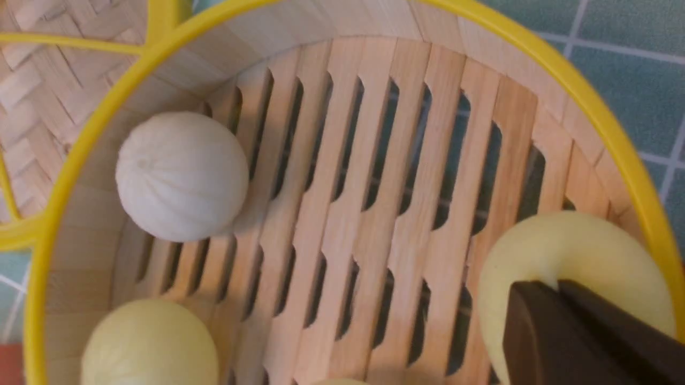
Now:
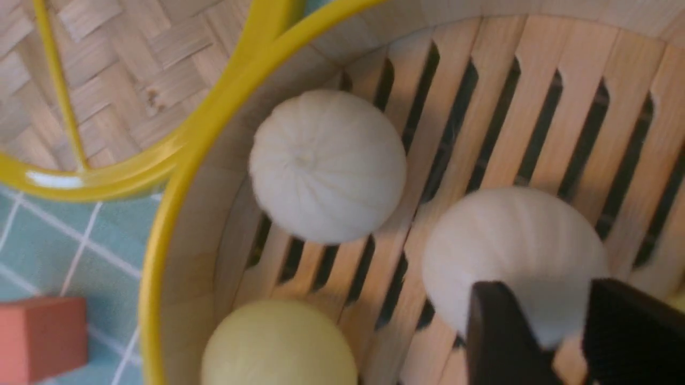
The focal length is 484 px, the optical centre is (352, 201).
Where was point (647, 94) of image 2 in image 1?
[423, 83]
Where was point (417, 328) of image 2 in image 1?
[275, 313]
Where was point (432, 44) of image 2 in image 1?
[268, 71]
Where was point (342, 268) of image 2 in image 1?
[211, 265]
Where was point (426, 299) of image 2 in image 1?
[280, 285]
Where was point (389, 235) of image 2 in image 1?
[247, 233]
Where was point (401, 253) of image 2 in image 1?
[258, 248]
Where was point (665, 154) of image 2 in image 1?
[443, 130]
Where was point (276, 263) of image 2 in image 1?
[158, 269]
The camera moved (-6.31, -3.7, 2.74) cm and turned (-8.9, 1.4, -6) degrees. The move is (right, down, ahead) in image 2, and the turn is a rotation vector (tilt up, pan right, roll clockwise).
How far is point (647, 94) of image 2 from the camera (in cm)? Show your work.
Same point in image 1: (423, 83)
Lens distortion: small
Without the rotation = (423, 83) rotated by (8.9, -1.4, 6) degrees = (431, 8)
Parallax in x = 431 - 647 = -216 px
Pixels from centre = 431 - 352 = 79 px
Depth = (focal length · move right - pixels from centre · move ahead) / parallax = (484 · (-6.31) - 79 · 2.74) / (-216) = (-3054.04 - 216.46) / (-216) = -3270.5 / (-216) = 15.1 cm
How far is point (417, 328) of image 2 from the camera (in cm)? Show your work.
Same point in image 1: (275, 313)
Lens distortion: small
Without the rotation = (275, 313) rotated by (8.9, -1.4, 6) degrees = (257, 227)
Parallax in x = 257 - 417 = -160 px
Pixels from centre = 257 - 352 = -95 px
Depth = (focal length · move right - pixels from centre · move ahead) / parallax = (484 · (-6.31) - (-95) · 2.74) / (-160) = (-3054.04 - (-260.3)) / (-160) = -2793.74 / (-160) = 17.5 cm
